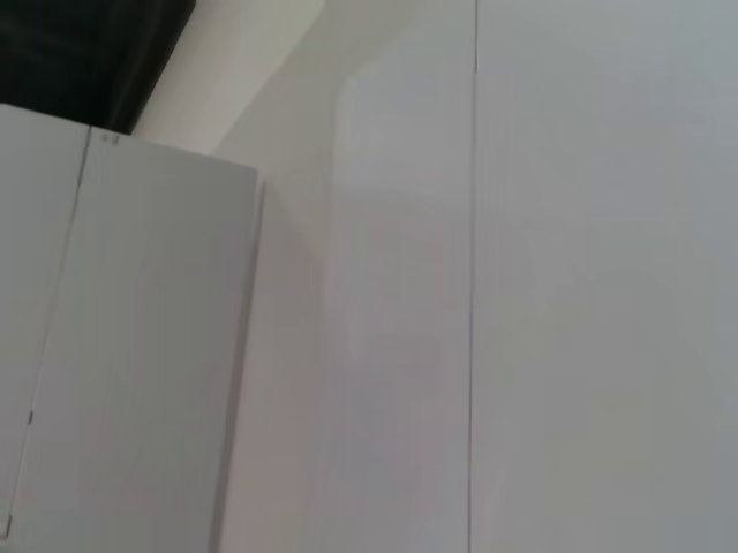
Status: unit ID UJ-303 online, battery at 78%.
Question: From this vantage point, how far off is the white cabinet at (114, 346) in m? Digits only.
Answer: 1.36

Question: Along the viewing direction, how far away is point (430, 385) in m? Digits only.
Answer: 0.80

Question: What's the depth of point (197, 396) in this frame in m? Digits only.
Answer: 1.39

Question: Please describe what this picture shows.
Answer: The picture shows plain white panels that look like cabinet doors, with thin seams between them, a pale wall, and a dark area in the top left corner.

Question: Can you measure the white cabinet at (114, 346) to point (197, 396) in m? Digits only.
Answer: 0.19

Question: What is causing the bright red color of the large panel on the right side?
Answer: The large panel on the right isn't red; it is white or light grey.

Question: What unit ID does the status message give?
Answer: The unit ID is UJ-303.

